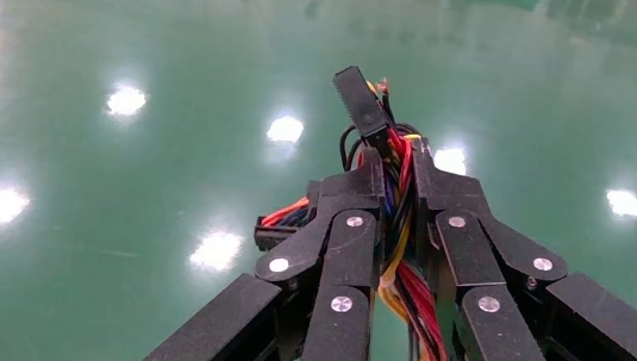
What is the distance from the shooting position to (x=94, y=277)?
1604 mm

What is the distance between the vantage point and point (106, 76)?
2.523m

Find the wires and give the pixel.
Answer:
(395, 228)

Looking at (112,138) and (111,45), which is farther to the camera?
(111,45)

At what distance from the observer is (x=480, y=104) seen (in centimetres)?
282.8

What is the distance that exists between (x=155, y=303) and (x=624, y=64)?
3.708 meters

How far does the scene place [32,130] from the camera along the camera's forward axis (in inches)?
83.69

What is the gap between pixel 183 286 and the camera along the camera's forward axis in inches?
63.62

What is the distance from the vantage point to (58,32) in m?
2.851

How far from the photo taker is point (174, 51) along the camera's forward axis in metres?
2.831

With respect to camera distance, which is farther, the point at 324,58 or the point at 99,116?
the point at 324,58

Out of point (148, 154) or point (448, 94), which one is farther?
point (448, 94)

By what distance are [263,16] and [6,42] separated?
57.07 inches

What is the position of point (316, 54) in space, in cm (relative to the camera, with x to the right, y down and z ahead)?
(-0.9, -74.4, 303.1)

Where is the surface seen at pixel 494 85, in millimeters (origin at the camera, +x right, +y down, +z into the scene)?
(1078, -581, 3067)

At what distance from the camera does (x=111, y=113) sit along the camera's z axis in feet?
7.491

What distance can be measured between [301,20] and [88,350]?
8.401 ft

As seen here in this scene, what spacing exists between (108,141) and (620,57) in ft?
12.088
